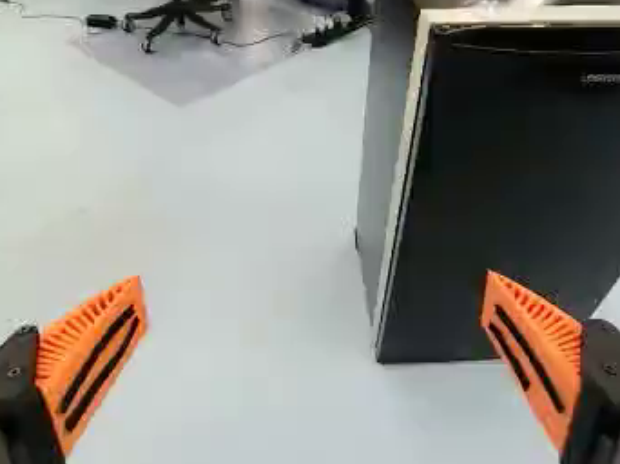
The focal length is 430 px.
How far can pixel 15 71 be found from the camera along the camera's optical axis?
7.259ft

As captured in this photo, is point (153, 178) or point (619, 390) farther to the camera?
point (153, 178)

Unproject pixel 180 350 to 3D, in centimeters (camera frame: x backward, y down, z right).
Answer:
(-109.0, 28.7, -31.6)

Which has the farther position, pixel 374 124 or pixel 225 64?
pixel 225 64

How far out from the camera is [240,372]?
104.9 centimetres

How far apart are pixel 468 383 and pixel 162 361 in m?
0.720

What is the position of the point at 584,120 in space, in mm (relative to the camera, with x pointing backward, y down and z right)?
(-595, -158, 389)

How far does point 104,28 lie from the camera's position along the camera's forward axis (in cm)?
262.4

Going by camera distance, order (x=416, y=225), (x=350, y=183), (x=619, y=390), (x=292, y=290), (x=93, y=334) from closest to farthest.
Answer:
(x=619, y=390) → (x=93, y=334) → (x=416, y=225) → (x=292, y=290) → (x=350, y=183)

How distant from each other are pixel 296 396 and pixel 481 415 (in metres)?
0.406

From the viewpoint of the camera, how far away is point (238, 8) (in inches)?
111.96

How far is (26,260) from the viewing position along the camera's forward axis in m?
1.304

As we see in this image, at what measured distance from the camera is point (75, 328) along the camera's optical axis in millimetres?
145

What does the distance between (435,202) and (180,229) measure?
3.007 feet

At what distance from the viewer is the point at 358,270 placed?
1256mm

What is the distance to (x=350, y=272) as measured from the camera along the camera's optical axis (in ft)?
4.108

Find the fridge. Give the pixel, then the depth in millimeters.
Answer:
(532,164), 647 millimeters

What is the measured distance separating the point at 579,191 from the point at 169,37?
248.7 centimetres
